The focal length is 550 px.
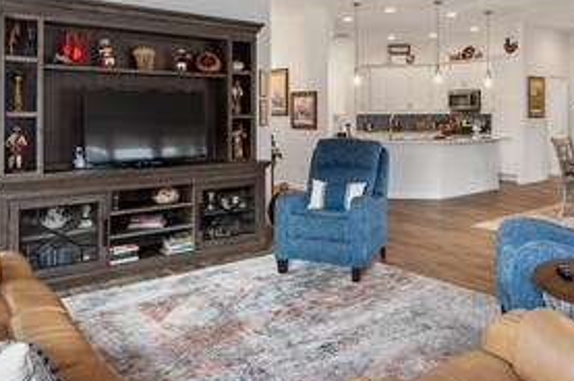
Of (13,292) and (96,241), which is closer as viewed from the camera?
(13,292)

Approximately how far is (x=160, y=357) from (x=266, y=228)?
257cm

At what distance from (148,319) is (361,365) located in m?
1.40

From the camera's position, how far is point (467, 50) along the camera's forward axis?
9.77m

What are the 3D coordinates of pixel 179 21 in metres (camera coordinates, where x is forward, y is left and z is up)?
(4.67, 0.90, 1.47)

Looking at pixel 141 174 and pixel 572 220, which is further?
pixel 572 220

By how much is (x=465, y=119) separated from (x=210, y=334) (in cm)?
801

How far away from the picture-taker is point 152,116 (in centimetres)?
469

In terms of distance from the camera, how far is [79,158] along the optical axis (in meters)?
4.56

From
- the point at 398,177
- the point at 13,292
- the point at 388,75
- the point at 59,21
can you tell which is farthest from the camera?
the point at 388,75

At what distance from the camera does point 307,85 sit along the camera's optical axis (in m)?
7.84

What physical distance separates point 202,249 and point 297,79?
3966 millimetres

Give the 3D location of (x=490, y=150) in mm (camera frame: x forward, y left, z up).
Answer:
(8618, -3323, 681)

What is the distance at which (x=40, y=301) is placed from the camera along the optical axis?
2580 millimetres

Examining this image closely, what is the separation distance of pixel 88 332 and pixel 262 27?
3163 mm

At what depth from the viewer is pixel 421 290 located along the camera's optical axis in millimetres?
3895

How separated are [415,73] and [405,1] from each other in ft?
10.8

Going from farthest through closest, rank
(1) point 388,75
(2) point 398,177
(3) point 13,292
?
(1) point 388,75, (2) point 398,177, (3) point 13,292

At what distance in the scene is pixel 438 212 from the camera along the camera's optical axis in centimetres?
691

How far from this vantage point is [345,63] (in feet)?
34.3

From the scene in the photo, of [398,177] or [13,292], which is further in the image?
[398,177]

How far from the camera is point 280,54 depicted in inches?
331

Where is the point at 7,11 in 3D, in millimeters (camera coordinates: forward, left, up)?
(3961, 1957, 1292)
